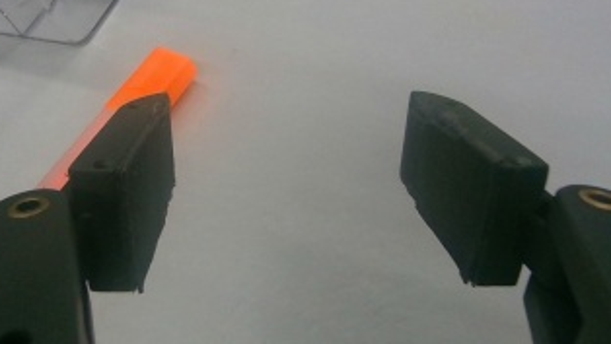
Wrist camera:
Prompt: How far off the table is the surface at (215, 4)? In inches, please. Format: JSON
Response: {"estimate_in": 0.0}

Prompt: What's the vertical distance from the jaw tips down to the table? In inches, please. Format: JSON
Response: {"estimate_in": 2.2}

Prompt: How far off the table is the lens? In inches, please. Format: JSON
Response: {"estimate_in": 6.0}

